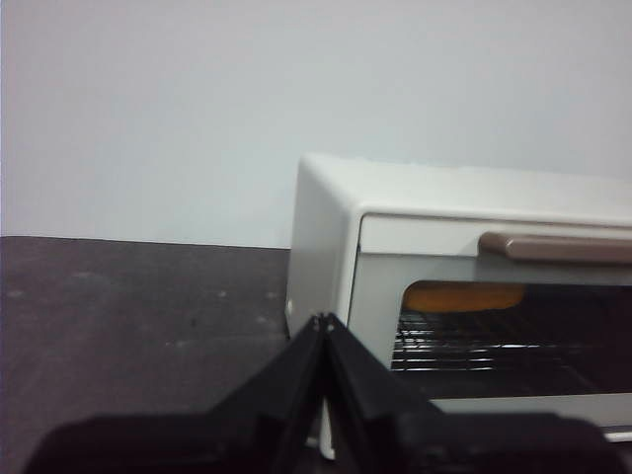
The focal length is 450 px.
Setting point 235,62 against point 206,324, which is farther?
point 235,62

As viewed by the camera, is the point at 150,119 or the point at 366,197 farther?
the point at 150,119

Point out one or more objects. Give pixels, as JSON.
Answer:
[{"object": "corn", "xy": [463, 297]}]

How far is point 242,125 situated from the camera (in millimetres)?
708

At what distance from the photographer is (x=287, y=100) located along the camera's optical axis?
707 millimetres

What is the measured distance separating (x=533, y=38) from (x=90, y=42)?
0.680 meters

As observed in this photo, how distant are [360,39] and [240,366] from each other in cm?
52.2

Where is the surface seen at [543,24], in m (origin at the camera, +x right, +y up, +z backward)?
(0.354, 0.344, -0.725)

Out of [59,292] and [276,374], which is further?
[59,292]

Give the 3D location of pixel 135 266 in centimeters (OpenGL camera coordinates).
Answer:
(-26.5, -4.0, -63.6)

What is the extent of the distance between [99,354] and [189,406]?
12.0 cm

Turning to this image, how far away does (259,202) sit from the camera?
0.751 metres

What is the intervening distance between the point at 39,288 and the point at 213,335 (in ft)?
0.762

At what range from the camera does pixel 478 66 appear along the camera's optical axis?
0.733 metres

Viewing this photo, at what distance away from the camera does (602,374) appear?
0.356 m

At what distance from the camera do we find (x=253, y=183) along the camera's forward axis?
2.426 feet

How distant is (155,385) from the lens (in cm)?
39.0

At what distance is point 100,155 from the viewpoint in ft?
2.257
